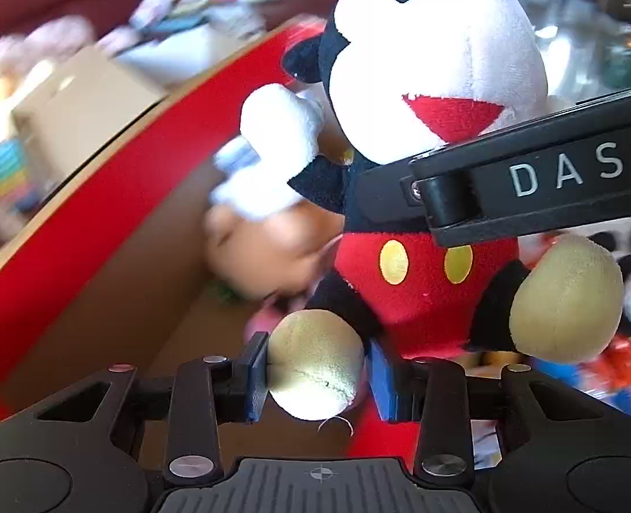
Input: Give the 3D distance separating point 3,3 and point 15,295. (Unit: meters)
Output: Approximately 1.226 meters.
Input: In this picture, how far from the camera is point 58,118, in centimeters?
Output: Approximately 59.3 centimeters.
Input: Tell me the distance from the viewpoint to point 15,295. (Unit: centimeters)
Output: Approximately 21.9 centimeters.
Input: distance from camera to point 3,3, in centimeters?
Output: Approximately 84.3 centimeters.
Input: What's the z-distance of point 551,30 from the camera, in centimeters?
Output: Approximately 291.1 centimeters.
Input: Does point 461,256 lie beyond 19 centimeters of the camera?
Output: No.
